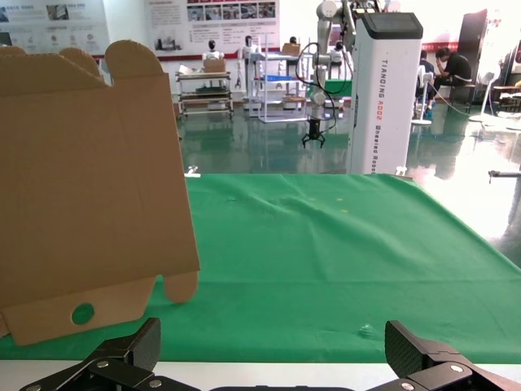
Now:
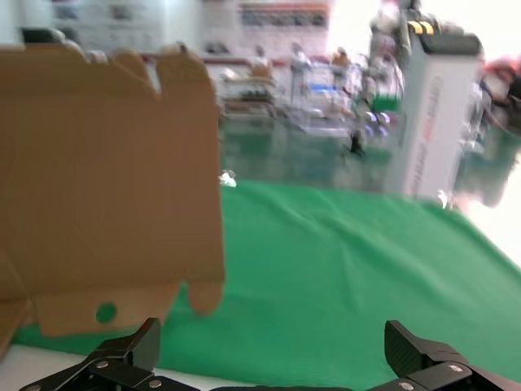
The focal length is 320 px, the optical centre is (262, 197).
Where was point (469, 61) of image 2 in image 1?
[412, 41]
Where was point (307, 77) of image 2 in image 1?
[261, 69]
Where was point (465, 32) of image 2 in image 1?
[405, 14]
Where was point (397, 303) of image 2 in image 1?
[364, 270]
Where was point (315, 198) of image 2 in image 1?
[280, 183]
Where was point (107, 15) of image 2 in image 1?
[44, 17]
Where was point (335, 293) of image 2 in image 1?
[307, 268]
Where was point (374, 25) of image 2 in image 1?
[320, 12]
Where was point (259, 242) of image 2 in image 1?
[229, 230]
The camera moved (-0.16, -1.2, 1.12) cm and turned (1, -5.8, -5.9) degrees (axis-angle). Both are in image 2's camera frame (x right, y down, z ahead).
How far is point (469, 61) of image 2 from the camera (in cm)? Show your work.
Match in image 1: (412, 41)
Lens distortion: small
Corrected for the turn = (412, 41) rotated by (-1, 5.8, 5.9) degrees = (468, 58)
Parallax in y = 58 − 61 = -3 px, too small to triangulate
Depth by eye ≈ 112.7 cm
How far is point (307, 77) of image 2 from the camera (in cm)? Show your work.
Match in image 1: (261, 69)
Lens distortion: small
Corrected for the turn = (261, 69) rotated by (-1, 5.8, 5.9) degrees = (306, 77)
Parallax in x = 306 − 307 = -1 px, too small to triangulate
Depth by eye ≈ 420.7 cm
